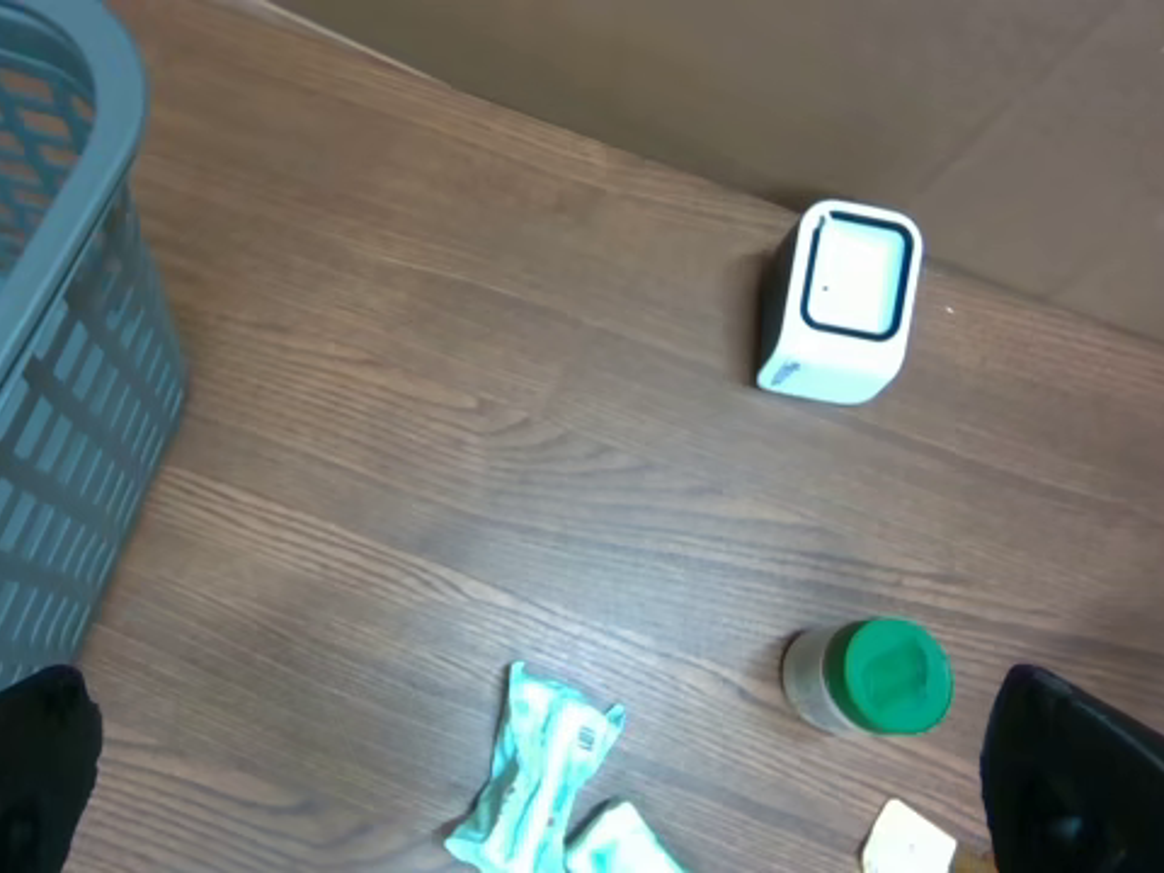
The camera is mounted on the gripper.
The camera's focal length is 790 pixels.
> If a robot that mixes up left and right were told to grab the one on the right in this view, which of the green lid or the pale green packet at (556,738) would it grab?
the pale green packet
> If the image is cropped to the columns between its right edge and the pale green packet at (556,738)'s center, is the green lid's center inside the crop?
yes
